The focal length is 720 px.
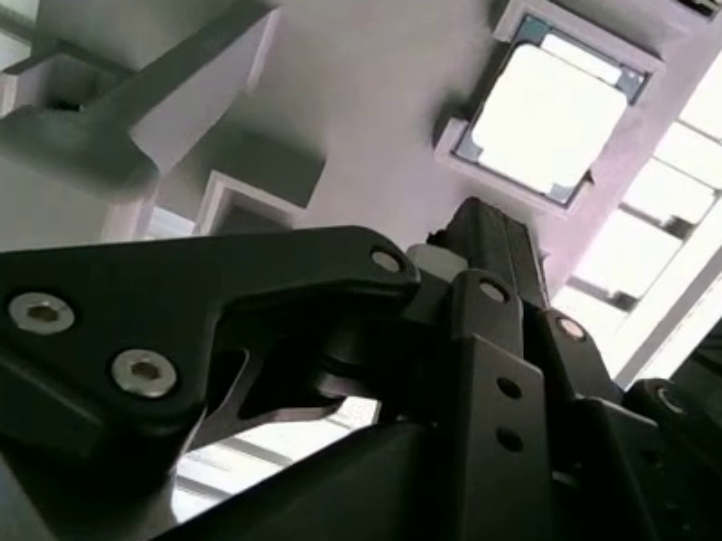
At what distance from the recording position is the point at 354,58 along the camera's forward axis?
0.253m

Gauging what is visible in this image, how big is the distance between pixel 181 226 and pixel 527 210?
0.142 metres

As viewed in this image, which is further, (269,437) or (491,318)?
(269,437)

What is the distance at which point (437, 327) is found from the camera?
115 millimetres

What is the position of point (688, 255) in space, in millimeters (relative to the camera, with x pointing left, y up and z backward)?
(-135, 6, -282)

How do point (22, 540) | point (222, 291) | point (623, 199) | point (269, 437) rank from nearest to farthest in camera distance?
point (22, 540) < point (222, 291) < point (623, 199) < point (269, 437)

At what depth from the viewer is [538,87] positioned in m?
0.234

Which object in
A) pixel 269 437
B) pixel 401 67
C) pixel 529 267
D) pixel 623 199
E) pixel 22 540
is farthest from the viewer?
pixel 269 437

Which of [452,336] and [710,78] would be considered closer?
[452,336]

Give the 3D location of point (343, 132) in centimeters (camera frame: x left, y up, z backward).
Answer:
(0.6, 5.1, -26.7)

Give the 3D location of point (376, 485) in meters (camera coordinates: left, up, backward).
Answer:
(-0.002, -0.024, -0.079)

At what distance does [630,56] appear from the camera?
22.8cm

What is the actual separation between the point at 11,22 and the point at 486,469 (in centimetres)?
26.0

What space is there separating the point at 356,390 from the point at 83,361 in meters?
0.049

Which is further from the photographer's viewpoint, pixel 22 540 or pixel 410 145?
pixel 410 145

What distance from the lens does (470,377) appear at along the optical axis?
0.092m

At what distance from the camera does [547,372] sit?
4.57 inches

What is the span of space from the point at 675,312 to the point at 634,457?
230 millimetres

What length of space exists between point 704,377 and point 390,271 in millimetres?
1355

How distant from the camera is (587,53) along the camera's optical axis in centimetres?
22.9

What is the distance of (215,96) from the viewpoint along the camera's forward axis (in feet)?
0.699

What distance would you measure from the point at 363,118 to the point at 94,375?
7.94 inches

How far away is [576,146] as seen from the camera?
24.2 centimetres
